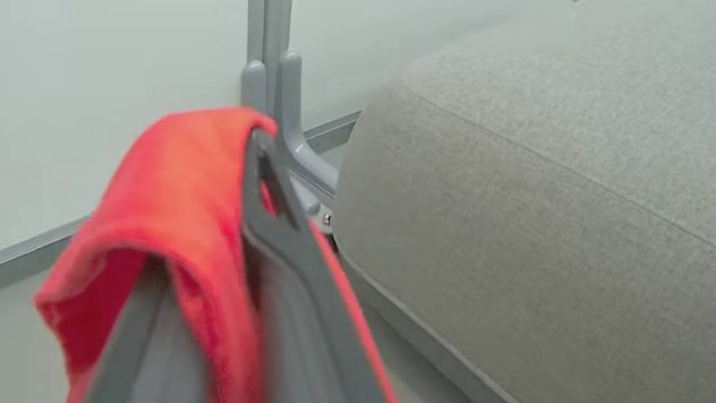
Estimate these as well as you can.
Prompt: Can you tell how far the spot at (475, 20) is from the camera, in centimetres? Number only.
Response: 108.5

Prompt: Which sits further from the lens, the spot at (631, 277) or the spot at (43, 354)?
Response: spot at (43, 354)

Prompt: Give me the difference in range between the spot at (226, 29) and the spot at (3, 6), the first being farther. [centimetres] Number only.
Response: 22.1

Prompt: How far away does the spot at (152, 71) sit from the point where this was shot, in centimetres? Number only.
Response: 62.5

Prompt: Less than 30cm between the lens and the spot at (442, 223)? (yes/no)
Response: no

